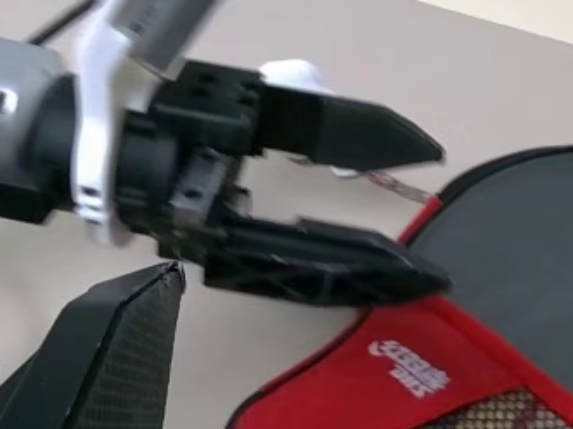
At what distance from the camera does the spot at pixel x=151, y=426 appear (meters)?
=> 0.090
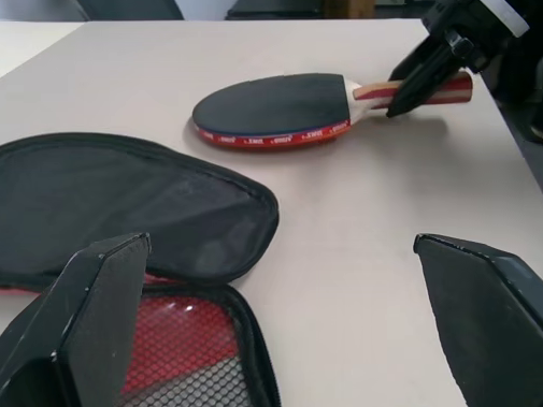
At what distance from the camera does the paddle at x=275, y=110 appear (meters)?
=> 0.403
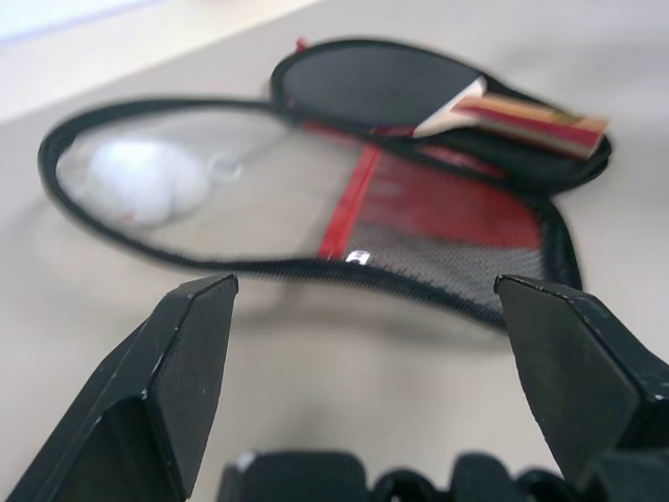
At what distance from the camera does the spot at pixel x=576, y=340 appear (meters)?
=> 0.071
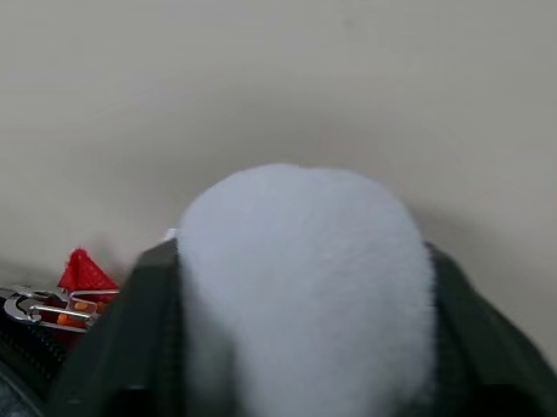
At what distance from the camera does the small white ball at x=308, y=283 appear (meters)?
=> 0.069
